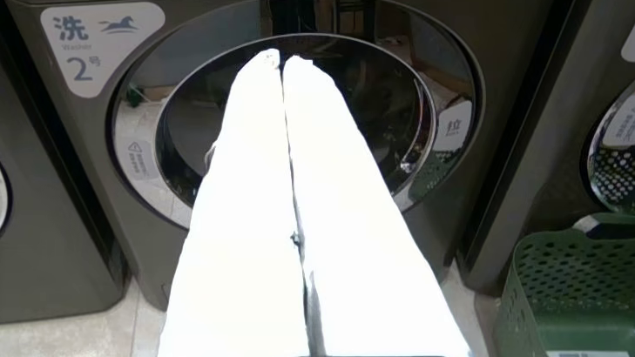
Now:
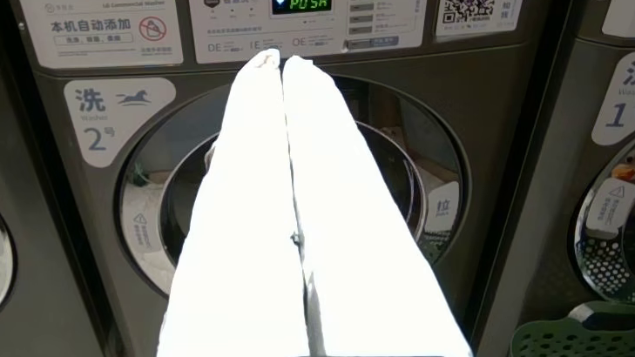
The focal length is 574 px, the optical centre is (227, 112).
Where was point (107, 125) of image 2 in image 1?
[92, 55]
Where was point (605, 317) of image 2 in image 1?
[610, 227]
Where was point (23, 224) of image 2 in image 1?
[12, 155]
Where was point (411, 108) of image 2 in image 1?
[425, 26]
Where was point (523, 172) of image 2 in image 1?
[540, 88]
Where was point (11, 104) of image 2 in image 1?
out of view
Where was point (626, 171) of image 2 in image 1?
out of view
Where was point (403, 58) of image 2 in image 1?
out of view
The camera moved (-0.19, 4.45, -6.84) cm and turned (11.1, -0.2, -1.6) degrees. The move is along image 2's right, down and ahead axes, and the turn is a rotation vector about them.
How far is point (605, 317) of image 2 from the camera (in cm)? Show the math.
In image 1: (610, 227)
Lens distortion: small
Without the rotation = (610, 227) rotated by (-11.1, 0.2, 1.6) degrees = (632, 361)
Shift in y = 361 - 317 = 44 px
Pixels from centre = 361 - 112 = 249 px
Depth = (focal length * move down - pixels from centre * move ahead) / shift = (574 * 4.45 - 249 * (-6.84)) / 44 = (2554.3 - (-1703.16)) / 44 = 4257.46 / 44 = 96.8 cm
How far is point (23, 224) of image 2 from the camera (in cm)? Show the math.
In image 1: (12, 155)
Lens distortion: small
Without the rotation = (12, 155) rotated by (-11.1, 0.2, 1.6) degrees = (4, 263)
Shift in y = 263 - 224 = 39 px
Pixels from centre = 263 - 112 = 151 px
Depth = (focal length * move down - pixels from centre * move ahead) / shift = (574 * 4.45 - 151 * (-6.84)) / 39 = (2554.3 - (-1032.84)) / 39 = 3587.14 / 39 = 92.0 cm
